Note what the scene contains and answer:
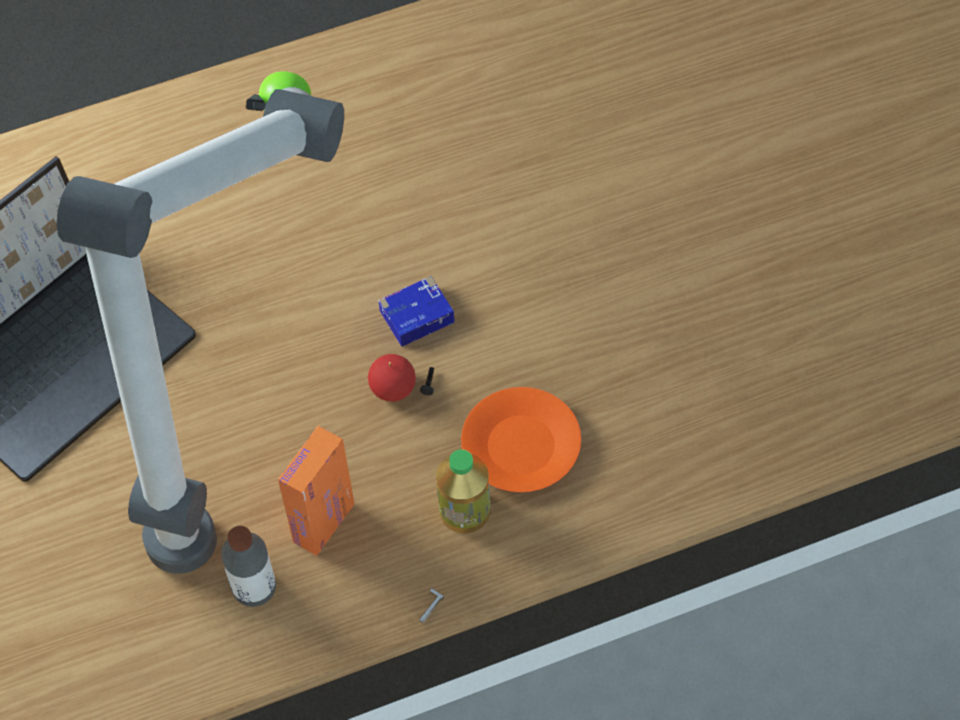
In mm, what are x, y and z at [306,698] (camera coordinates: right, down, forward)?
(-275, 537, 3256)

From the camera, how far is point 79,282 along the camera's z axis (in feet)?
9.572

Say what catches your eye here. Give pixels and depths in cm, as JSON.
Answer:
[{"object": "plate", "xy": [522, 438], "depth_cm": 277.6}, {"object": "bottle", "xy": [248, 567], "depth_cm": 257.2}]

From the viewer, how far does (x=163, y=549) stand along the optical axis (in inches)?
105.17

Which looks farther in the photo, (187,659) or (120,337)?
(187,659)

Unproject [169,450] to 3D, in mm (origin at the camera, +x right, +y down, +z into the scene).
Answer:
(-377, 110, 2491)

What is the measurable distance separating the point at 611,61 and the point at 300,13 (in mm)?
1057

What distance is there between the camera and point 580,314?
113.41 inches

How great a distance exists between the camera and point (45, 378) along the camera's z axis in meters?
2.837

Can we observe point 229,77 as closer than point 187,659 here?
No

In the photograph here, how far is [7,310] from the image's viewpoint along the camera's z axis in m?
2.874

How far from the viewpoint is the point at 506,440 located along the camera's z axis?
277.5 cm

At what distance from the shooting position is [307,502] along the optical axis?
257.4cm

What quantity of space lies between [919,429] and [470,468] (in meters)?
0.628

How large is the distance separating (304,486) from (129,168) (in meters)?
0.722

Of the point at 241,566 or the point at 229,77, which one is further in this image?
the point at 229,77

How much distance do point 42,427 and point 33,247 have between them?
0.254 metres

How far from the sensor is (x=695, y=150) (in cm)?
302.2
